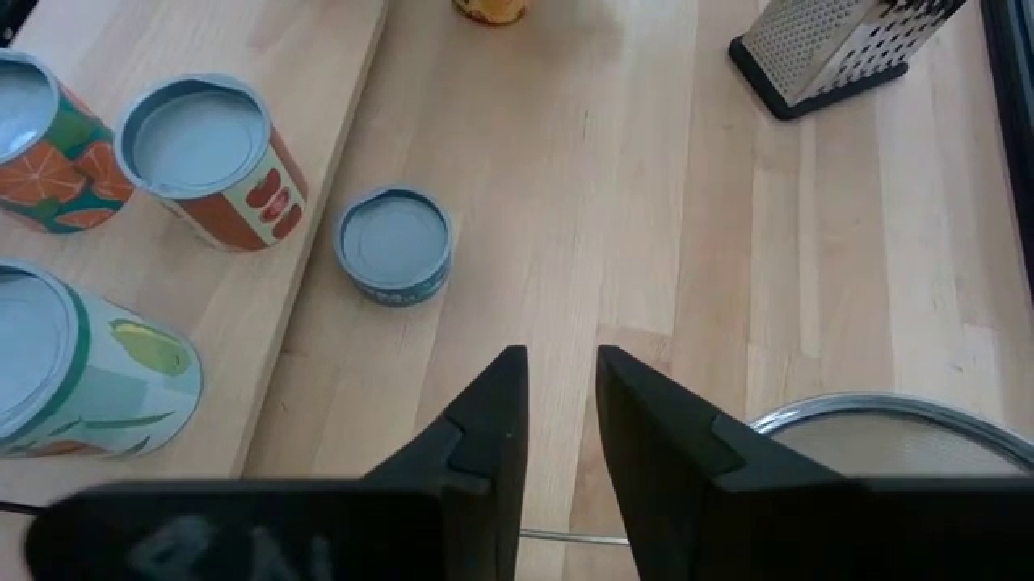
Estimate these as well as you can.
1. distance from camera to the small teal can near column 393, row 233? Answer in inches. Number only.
11.7
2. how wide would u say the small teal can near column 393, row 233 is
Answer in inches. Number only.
2.5
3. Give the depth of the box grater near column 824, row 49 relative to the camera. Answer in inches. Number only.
13.0
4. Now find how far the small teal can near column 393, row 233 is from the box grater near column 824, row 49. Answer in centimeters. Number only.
29.6
